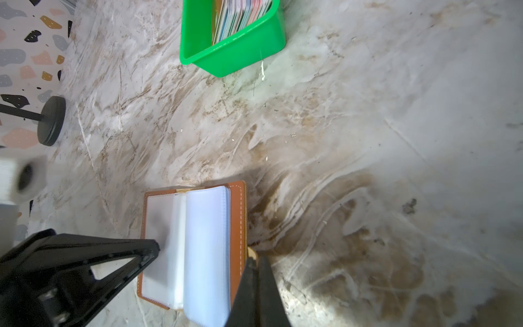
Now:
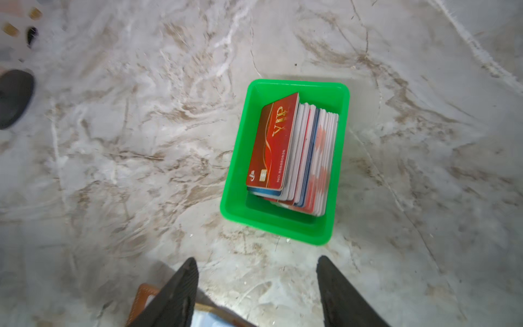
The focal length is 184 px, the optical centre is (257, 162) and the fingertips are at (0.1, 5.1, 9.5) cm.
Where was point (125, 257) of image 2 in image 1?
[138, 179]
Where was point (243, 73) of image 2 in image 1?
out of view
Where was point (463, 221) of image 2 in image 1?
out of view
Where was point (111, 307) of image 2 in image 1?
[135, 223]
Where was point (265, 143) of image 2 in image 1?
out of view
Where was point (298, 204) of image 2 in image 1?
[247, 8]
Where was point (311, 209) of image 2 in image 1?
[259, 3]
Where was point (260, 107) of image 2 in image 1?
out of view
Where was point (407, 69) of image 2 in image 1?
out of view
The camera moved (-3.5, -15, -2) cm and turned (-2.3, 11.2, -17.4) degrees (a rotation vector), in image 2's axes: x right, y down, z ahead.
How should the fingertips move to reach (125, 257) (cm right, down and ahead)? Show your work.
Match in image 1: (138, 179)
Lens distortion: small
Without the rotation = (138, 179) rotated by (2.3, -11.2, 17.4) degrees = (81, 125)
Shift in y = 125 - 257 = -132 px
Pixels from centre = 125 - 162 = -37 px
Depth = (focal length × move down - pixels from centre × move ahead) / shift = (184 × (-15) - (-37) × (-2)) / (-132) = (-2760 - 74) / (-132) = -2834 / (-132) = 21.5 cm
Right of the camera ≈ -15.5 cm
Down from the camera ≈ 10.4 cm
From the fingertips = (right, down, depth) - fingertips = (-15.5, 10.4, 21.5) - (0.1, 5.1, 9.5) = (-15.6, 5.3, 12.0) cm
Between the fingers? no
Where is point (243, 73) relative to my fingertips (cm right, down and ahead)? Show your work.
Match in image 1: out of view, so can't triangulate
Estimated depth ≈ 24.2 cm
Right of the camera ≈ -1.8 cm
Down from the camera ≈ -10.9 cm
From the fingertips = (right, down, depth) - fingertips = (-1.8, -10.9, 24.2) - (0.1, 5.1, 9.5) = (-1.9, -16.0, 14.7) cm
Between the fingers? no
